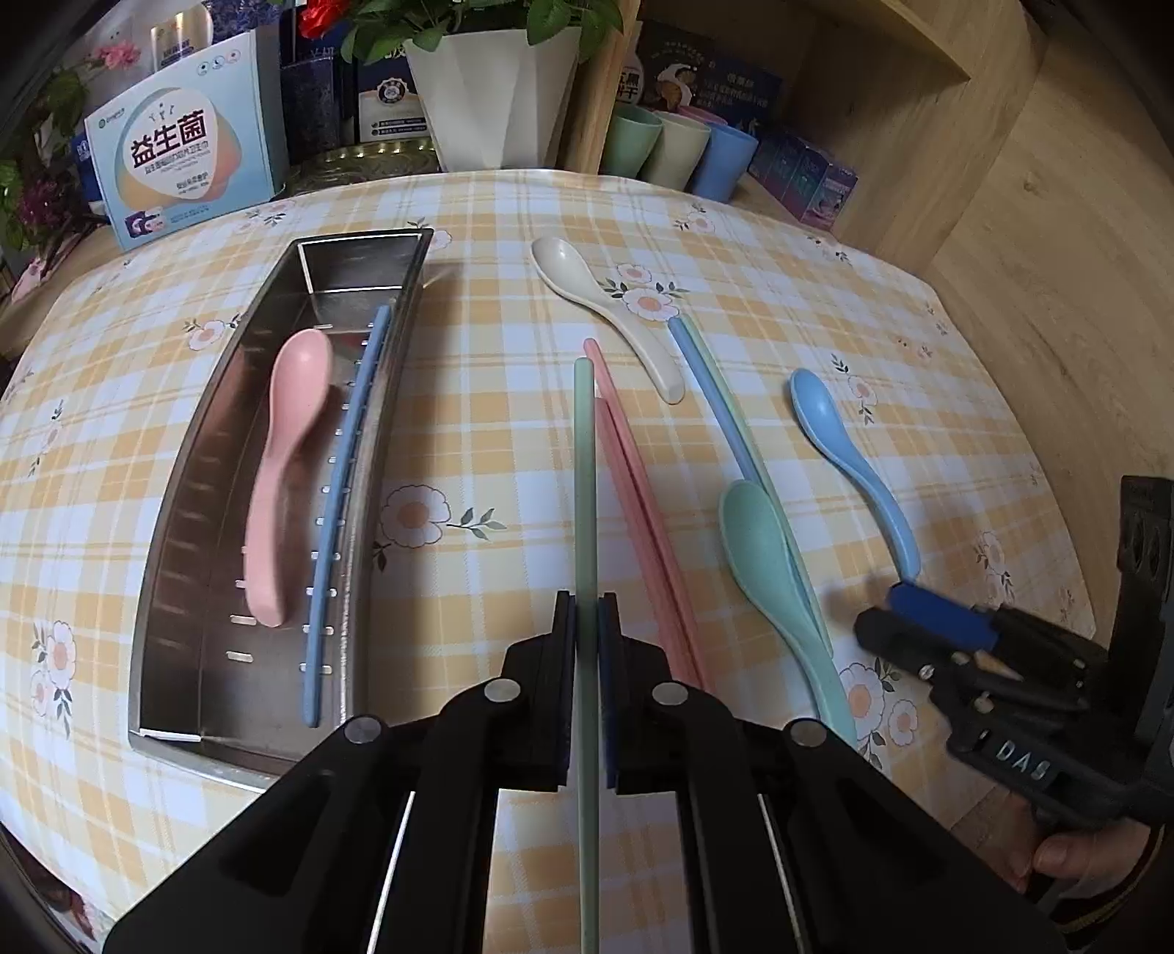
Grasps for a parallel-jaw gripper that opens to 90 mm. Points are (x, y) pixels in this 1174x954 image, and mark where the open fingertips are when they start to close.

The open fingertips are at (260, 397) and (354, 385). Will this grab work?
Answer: No

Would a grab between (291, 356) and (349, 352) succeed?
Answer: No

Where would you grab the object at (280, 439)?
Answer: [[252, 473], [328, 462]]

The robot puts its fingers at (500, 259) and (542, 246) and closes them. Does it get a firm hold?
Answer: No

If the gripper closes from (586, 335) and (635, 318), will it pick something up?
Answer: Yes

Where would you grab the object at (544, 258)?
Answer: [[561, 324], [633, 301]]

